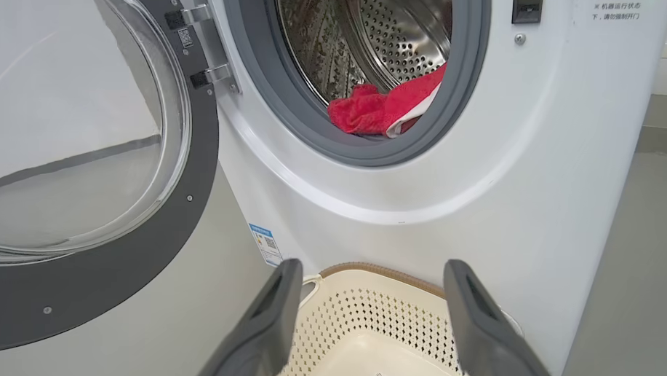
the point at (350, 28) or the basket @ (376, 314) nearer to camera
basket @ (376, 314)
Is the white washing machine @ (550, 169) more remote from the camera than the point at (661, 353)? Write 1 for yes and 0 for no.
0
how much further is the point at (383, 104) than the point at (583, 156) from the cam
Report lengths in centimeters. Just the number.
20.7
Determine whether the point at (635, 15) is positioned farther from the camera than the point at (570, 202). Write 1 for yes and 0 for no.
0
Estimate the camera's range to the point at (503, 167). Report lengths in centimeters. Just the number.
33.3
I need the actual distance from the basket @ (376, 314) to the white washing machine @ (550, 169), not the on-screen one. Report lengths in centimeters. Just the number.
36.4
